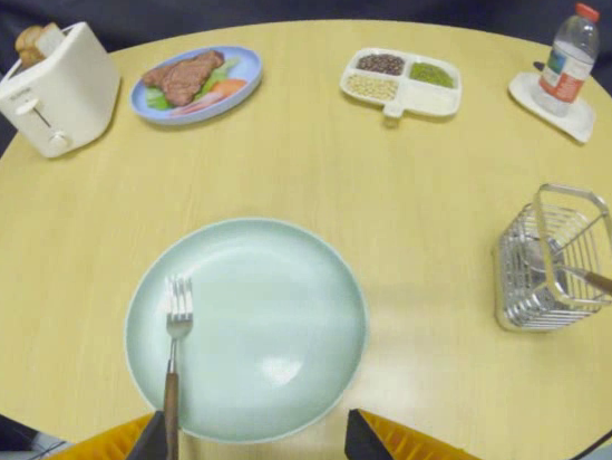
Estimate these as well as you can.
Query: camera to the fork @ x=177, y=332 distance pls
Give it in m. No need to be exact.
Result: Approximately 0.29 m.
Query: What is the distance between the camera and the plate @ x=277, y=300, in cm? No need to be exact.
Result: Around 30 cm.
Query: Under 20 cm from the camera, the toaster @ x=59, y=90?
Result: no
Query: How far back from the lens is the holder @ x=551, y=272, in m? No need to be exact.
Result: 0.20 m.
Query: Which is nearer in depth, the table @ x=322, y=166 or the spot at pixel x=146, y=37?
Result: The table @ x=322, y=166 sits closer.
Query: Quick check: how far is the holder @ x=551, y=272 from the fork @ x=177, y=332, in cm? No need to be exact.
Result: About 30 cm.
